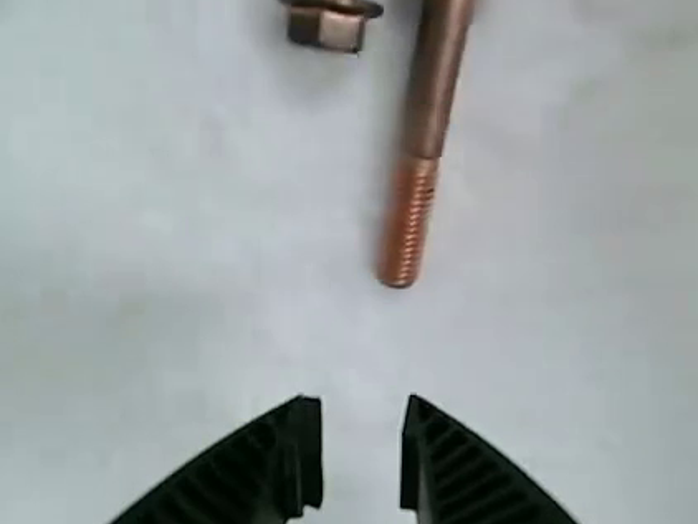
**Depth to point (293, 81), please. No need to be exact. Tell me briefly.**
That's 17cm.

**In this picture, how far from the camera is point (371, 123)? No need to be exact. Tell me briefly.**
Depth: 17cm.

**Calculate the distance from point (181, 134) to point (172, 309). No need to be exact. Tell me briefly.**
I'd say 4cm.

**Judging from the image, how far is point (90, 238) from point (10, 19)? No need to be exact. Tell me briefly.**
Around 5cm.

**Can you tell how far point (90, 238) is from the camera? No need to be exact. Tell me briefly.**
It's roughly 18cm from the lens.

